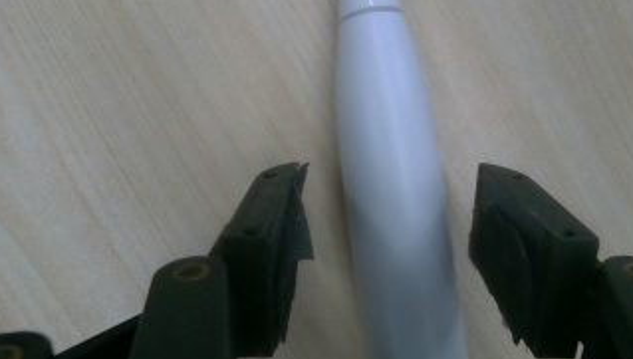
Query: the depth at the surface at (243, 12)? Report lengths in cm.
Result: Depth: 11.8 cm.
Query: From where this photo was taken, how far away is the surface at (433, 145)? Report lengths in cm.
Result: It's 10.4 cm away.
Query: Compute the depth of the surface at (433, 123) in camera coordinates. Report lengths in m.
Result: 0.109 m, roughly.
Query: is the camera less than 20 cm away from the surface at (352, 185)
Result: Yes
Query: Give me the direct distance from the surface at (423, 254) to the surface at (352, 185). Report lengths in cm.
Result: It's about 2.4 cm.
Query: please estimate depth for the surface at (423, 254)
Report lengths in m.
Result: 0.104 m, roughly.
